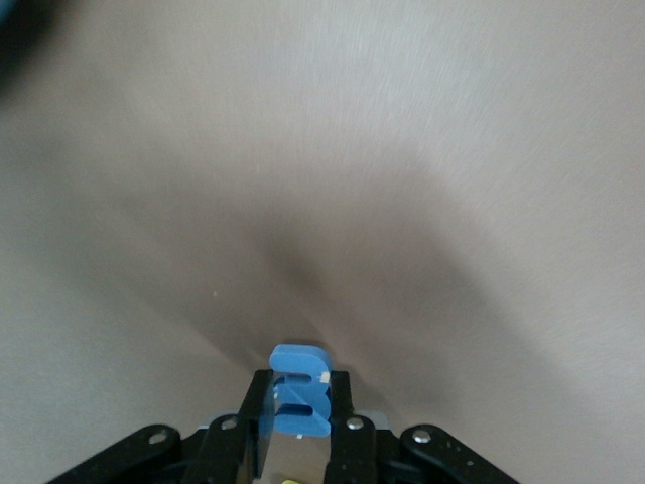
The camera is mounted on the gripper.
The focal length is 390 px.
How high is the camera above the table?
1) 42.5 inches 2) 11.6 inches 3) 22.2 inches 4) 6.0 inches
4
